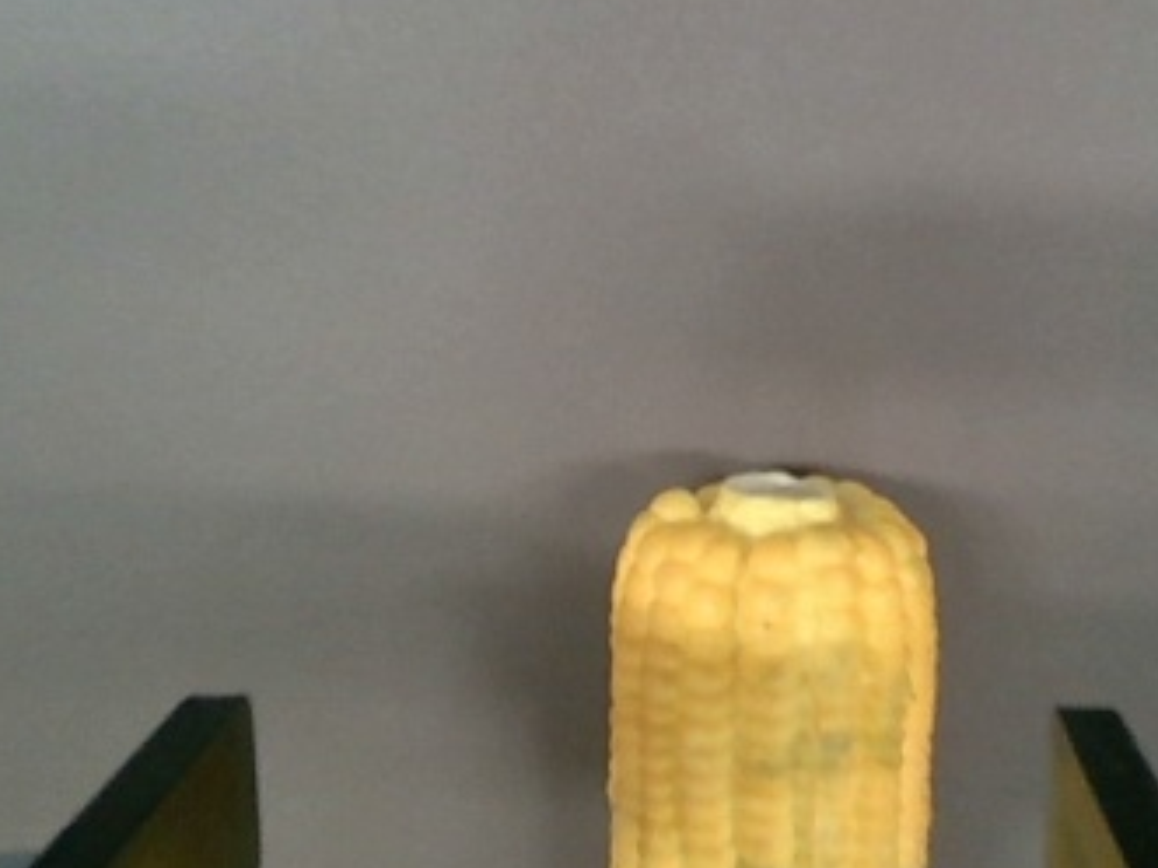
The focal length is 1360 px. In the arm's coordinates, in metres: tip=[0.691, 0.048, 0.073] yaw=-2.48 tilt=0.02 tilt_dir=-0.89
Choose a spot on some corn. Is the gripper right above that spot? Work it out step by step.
Corn: pixel (771, 589)
Spot straight below the gripper: (678, 622)
Error right in the image ≈ 0.014 m
Error up in the image ≈ 0.006 m
Image right, in the arm's axes = (cos(yaw), sin(yaw)) = (cos(-2.48), sin(-2.48)) = (-0.789, -0.614)
Image up, in the arm's axes = (-sin(yaw), cos(yaw)) = (0.614, -0.789)
Move = error right × image right + error up × image up = 0.014 × (-0.789, -0.614) + 0.006 × (0.614, -0.789) = (-0.007, -0.013) m
New position = tip + move = (0.691, 0.048) + (-0.007, -0.013) = (0.684, 0.035) m
Distance to move = √((-0.007)² + (-0.013)²) = 0.015 m
Lined up (within 0.02 m)? 0.015 < 0.02, so yes
